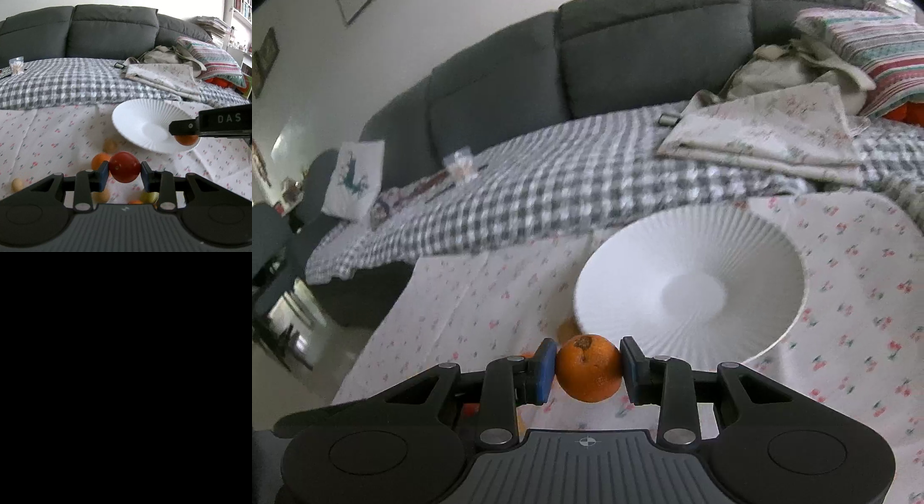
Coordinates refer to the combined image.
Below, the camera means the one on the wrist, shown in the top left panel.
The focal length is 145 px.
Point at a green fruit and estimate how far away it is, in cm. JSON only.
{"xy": [149, 197], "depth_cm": 19.9}
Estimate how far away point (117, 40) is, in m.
0.767
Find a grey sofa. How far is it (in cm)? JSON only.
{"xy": [88, 33], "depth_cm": 73.5}
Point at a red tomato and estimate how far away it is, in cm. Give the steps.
Position in the image: (124, 167)
Edge pixels: (113, 177), (134, 156)
Size in pixels = √((134 − 113)² + (177 − 156)²) = 30 px
True size ≈ 3.0 cm
Distance from the camera = focal length × true size ÷ size in pixels = 145 × 3.0 ÷ 30 = 14.5 cm
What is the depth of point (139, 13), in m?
0.739
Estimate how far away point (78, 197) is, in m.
0.068
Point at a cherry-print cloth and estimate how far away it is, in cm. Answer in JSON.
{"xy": [40, 136], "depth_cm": 30.1}
